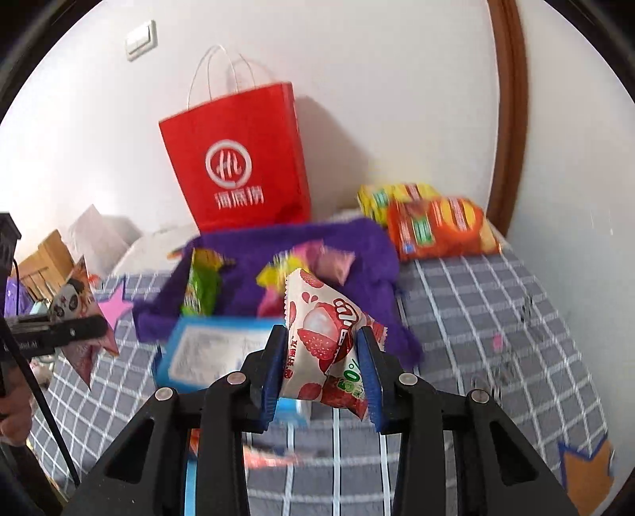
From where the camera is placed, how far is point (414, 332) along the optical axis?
0.26 metres

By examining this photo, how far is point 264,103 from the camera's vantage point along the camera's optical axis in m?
0.29

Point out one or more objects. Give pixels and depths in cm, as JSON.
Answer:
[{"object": "small white-and-red lychee-printed plastic sachet", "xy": [326, 341], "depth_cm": 10.8}, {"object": "green pouch", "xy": [202, 286], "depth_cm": 29.9}, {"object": "orange biscuit pack", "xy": [441, 226], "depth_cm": 33.9}]

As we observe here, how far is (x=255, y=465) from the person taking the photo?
0.17 m

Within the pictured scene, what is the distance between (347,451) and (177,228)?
612 mm

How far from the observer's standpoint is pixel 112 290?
0.38 m

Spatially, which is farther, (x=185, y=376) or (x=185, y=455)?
(x=185, y=376)

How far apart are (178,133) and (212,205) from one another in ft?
0.50

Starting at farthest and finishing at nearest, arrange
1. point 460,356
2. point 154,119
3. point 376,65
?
point 154,119, point 376,65, point 460,356

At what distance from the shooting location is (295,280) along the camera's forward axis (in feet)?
0.41

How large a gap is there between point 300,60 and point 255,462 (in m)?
0.59

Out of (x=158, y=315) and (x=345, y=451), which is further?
(x=158, y=315)

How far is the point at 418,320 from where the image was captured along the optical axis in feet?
0.89

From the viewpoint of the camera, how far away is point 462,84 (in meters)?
0.34

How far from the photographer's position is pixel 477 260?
33.8 centimetres

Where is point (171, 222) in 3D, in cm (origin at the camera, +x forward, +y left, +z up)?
(55.0, 40.2, 12.5)

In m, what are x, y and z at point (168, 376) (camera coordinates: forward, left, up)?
(0.188, 0.151, -0.104)

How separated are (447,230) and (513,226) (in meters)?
0.32
